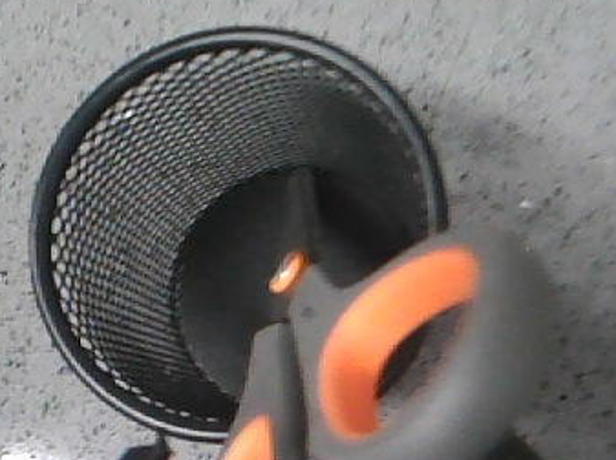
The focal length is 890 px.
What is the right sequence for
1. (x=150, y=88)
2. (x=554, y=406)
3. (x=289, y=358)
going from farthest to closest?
(x=554, y=406)
(x=150, y=88)
(x=289, y=358)

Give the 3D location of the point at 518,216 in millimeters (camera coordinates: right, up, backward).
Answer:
(65, 4, -278)

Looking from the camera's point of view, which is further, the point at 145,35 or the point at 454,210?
the point at 145,35

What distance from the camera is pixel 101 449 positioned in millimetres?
278

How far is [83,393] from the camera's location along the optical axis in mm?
283

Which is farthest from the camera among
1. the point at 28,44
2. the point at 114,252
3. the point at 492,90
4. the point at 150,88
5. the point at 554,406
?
the point at 28,44

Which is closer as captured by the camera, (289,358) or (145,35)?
(289,358)

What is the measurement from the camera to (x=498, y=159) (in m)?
0.283

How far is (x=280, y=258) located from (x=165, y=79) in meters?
0.084

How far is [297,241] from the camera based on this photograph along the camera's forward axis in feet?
0.885

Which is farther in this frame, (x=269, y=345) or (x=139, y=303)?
(x=139, y=303)

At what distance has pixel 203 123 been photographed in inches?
9.04

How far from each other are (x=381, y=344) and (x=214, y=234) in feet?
0.535

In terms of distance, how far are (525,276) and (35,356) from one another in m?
0.219

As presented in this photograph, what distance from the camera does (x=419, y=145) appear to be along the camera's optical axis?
184mm

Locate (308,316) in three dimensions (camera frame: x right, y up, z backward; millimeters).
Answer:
(0, -13, -138)

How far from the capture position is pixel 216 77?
0.213m

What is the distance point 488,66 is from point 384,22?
0.122 feet

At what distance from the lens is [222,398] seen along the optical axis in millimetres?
254

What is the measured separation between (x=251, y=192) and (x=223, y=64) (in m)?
0.079

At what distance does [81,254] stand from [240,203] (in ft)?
0.260

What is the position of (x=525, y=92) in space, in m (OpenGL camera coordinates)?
(0.069, 0.044, -0.287)

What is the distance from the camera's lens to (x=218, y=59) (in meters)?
0.206
